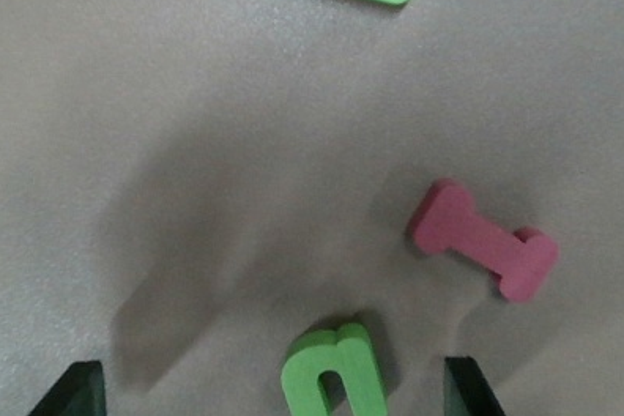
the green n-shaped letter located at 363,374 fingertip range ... 1.2 inches
